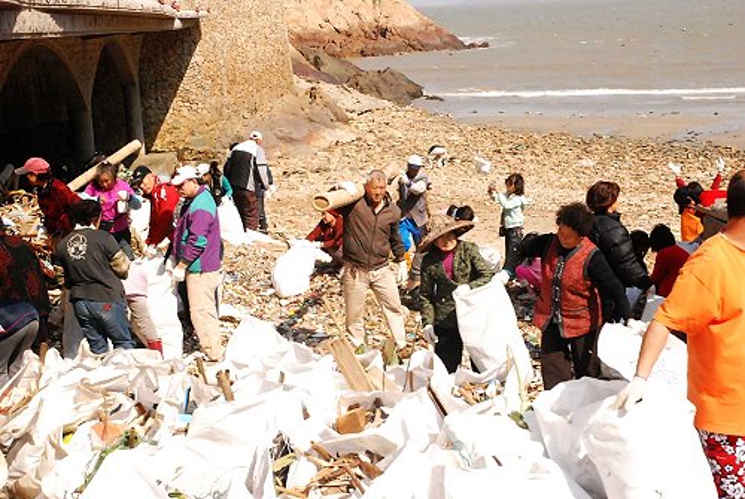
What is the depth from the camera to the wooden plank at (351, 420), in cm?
403.5
